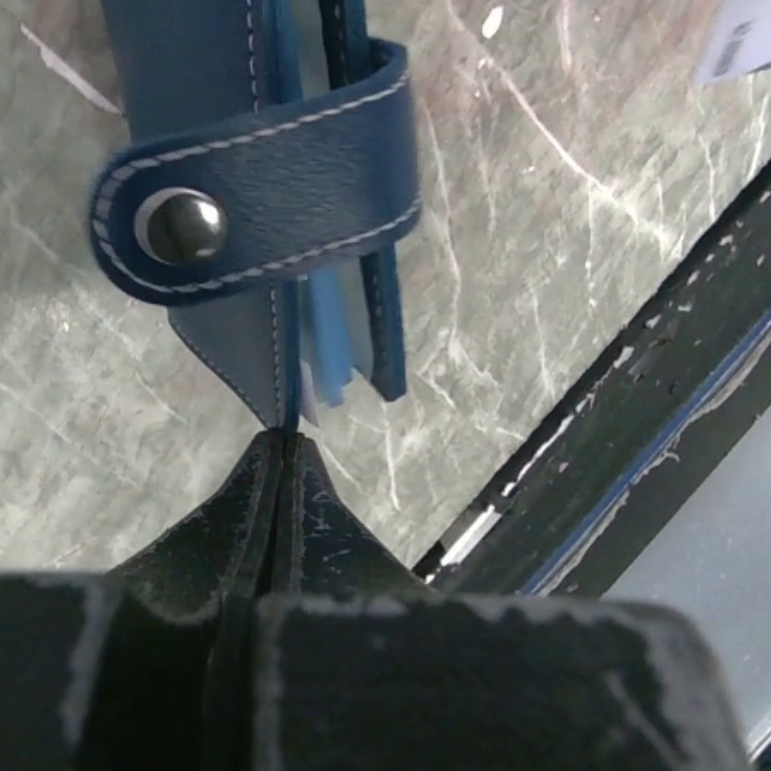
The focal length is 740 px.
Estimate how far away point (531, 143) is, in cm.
22.2
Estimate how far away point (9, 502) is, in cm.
19.3
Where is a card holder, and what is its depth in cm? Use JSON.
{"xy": [258, 191], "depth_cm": 8.3}
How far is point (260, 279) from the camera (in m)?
0.089
